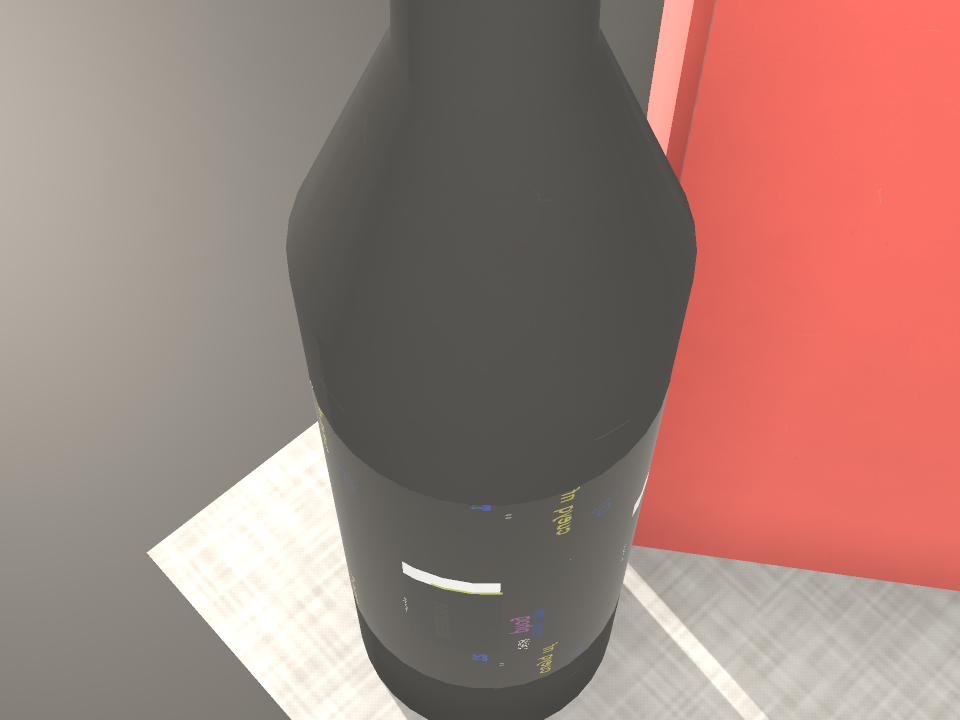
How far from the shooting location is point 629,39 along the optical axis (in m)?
0.54

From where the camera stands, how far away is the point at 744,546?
0.41m

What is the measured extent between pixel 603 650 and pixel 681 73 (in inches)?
7.69

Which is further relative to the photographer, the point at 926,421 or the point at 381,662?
the point at 381,662

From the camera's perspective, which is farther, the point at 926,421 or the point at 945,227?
the point at 926,421

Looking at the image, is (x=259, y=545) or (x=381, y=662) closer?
(x=381, y=662)

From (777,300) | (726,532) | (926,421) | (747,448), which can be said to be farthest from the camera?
(726,532)

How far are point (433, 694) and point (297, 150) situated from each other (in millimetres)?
222

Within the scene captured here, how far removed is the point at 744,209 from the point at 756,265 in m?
0.02

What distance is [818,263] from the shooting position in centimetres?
29.0

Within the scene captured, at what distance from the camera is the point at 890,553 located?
40.1 cm

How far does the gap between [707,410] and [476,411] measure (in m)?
0.13

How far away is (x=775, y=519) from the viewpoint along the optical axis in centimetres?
39.4

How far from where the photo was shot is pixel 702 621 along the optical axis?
410 mm

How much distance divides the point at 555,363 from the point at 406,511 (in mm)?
61

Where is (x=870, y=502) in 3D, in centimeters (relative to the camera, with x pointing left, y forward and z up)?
(-10.7, 37.6, -3.9)

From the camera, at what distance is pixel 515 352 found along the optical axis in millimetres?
227

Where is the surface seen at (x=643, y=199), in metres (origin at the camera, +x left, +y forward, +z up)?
(-0.027, 0.227, 0.027)

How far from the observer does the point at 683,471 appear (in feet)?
1.24

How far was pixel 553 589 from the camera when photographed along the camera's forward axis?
1.011ft

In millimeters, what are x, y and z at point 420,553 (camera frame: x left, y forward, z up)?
(13, 291, -41)

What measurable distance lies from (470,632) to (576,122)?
0.506 feet

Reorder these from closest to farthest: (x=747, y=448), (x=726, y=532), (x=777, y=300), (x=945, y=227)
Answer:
(x=945, y=227)
(x=777, y=300)
(x=747, y=448)
(x=726, y=532)
